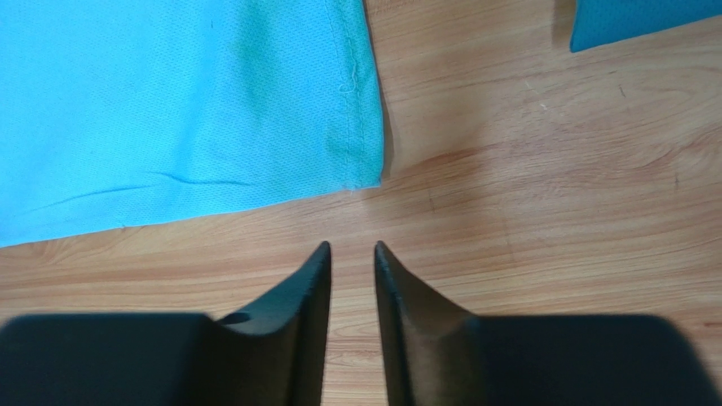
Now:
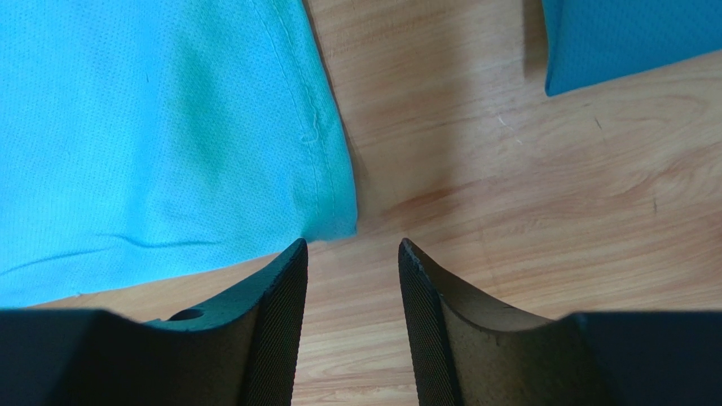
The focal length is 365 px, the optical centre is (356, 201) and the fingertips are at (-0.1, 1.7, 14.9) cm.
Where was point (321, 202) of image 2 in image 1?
[351, 151]
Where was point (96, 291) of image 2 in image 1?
[139, 225]
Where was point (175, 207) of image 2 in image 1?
[219, 146]
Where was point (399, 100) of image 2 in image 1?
[433, 59]
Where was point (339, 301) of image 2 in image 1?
[359, 257]
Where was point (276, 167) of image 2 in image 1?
[314, 115]
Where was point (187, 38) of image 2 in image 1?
out of view
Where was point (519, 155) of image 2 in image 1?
[543, 120]
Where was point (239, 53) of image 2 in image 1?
[294, 5]
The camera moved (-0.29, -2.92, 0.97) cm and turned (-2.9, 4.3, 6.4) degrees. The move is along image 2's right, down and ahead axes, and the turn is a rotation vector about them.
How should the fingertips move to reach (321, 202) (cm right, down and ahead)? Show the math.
In image 1: (351, 151)
Lens distortion: small
Corrected for the turn = (351, 151) rotated by (2.9, -4.3, -6.4) degrees = (317, 134)
Disparity in y = 134 - 202 = -68 px
Pixels from centre = 134 - 201 = -67 px
Depth = (focal length · move down - pixels from centre · move ahead) / disparity = (365 · (-2.92) - (-67) · 0.97) / (-68) = (-1065.8 - (-64.99)) / (-68) = -1000.81 / (-68) = 14.7 cm
Right of the camera = (x - centre x) · depth / focal length = (321 - 356) · 14.7 / 365 = -1.4 cm
Down from the camera = (y - centre y) · depth / focal length = (202 - 201) · 14.7 / 365 = 0.0 cm
From the fingertips = (right, down, depth) - fingertips = (-1.4, 0.0, 14.7) - (-0.1, 1.7, 14.9) = (-1.3, -1.7, -0.2) cm
Would closing now pinch that exact spot? maybe
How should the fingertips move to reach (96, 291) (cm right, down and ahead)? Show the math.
In image 1: (139, 225)
Lens distortion: small
Corrected for the turn = (139, 225) rotated by (2.9, -4.3, -6.4) degrees = (104, 234)
Disparity in y = 234 - 291 = -57 px
Pixels from centre = 234 - 201 = 33 px
Depth = (focal length · move down - pixels from centre · move ahead) / disparity = (365 · (-2.92) - 33 · 0.97) / (-57) = (-1065.8 - 32.01) / (-57) = -1097.81 / (-57) = 19.3 cm
Right of the camera ≈ -13.9 cm
Down from the camera ≈ 4.8 cm
From the fingertips = (right, down, depth) - fingertips = (-13.9, 4.8, 19.3) - (-0.1, 1.7, 14.9) = (-13.8, 3.1, 4.4) cm
Would closing now pinch that exact spot? no
